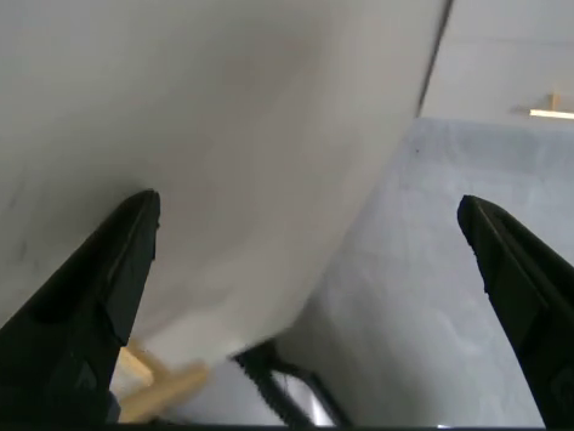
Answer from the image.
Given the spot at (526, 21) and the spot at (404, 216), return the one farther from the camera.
The farther one is the spot at (404, 216).

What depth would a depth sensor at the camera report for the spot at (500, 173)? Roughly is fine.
Close to 71cm.

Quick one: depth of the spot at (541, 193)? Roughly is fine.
Its depth is about 69cm.

